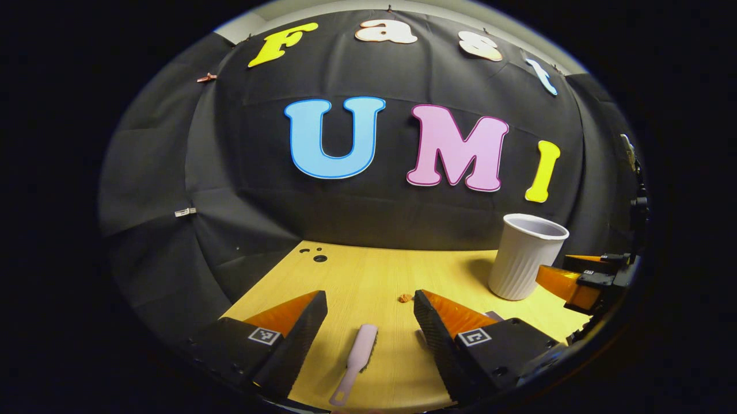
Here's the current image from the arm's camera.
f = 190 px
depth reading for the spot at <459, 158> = 0.53 metres
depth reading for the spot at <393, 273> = 0.58 metres
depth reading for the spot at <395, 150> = 0.54 metres
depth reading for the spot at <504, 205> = 0.59 metres
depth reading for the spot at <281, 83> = 0.43 metres
